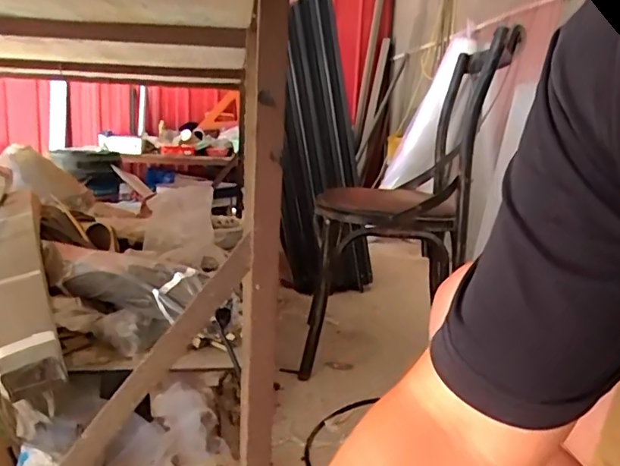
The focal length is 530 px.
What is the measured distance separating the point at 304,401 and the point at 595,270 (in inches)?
41.73

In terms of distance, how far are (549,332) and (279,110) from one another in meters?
0.349

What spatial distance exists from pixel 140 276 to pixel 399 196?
98.7 cm

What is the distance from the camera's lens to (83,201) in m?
2.464

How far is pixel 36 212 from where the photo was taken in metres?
1.711

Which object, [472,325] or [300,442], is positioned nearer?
[472,325]

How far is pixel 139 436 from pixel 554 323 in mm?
788

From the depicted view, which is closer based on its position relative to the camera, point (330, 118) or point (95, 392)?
point (95, 392)

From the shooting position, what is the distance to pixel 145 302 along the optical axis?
93.3 cm

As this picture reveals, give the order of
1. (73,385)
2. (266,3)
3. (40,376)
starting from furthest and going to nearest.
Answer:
(73,385) > (40,376) > (266,3)

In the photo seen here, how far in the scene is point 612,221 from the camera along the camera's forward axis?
264mm

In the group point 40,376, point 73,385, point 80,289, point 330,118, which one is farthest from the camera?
point 330,118

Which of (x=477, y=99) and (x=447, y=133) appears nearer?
(x=477, y=99)

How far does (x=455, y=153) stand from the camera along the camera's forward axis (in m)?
1.613

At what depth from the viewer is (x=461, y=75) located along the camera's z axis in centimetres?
165.1

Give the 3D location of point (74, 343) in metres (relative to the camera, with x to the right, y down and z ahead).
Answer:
(-0.432, 0.203, 0.981)

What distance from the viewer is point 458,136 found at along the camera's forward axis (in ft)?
5.410

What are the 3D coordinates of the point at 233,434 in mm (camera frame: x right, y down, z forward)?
(-161, 420, 1116)

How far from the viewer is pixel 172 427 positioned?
920 millimetres

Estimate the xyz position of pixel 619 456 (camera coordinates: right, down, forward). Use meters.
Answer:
(0.254, 0.183, 0.439)

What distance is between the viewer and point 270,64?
0.522 metres

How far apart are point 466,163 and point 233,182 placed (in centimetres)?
162.1

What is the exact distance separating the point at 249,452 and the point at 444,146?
1253 mm
